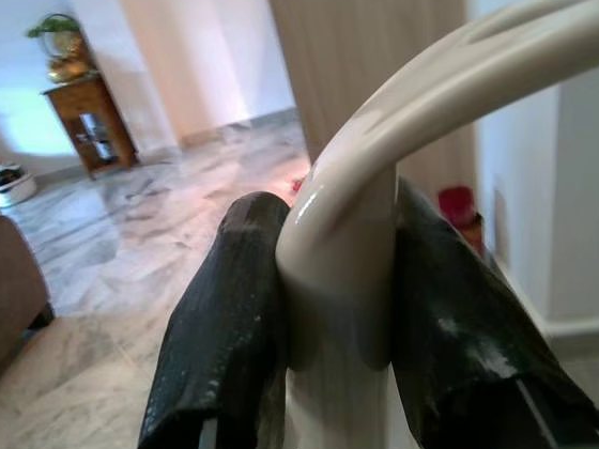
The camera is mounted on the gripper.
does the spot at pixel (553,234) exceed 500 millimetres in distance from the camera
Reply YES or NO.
YES
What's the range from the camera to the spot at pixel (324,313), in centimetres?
about 7 centimetres
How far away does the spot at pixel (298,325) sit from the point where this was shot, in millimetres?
about 72 millimetres
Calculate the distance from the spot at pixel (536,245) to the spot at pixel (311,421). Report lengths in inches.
about 36 inches
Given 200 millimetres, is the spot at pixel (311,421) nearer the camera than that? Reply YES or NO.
YES
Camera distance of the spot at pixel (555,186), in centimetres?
about 79 centimetres
